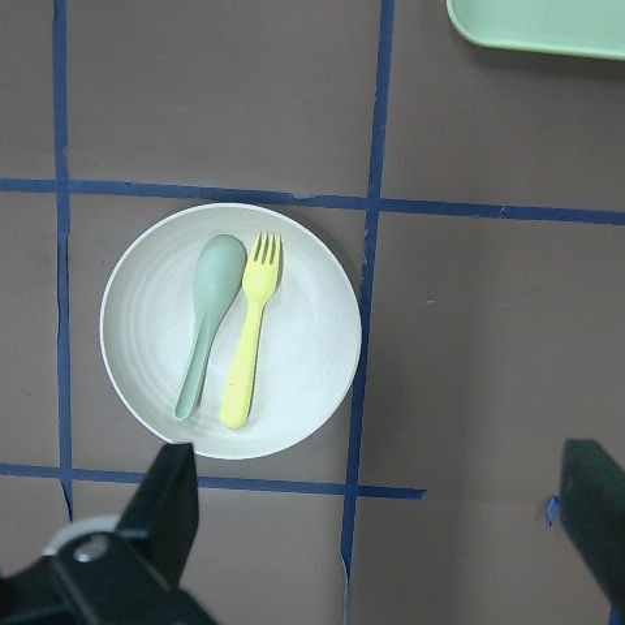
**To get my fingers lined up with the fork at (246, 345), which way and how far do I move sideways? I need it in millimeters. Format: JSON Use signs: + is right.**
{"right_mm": -87}

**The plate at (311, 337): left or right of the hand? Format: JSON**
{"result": "left"}

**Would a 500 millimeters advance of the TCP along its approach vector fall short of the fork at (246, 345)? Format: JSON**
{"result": false}

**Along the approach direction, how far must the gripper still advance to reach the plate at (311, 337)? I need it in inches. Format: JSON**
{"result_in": 12.7}

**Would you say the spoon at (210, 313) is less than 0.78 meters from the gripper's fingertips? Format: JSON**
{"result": true}

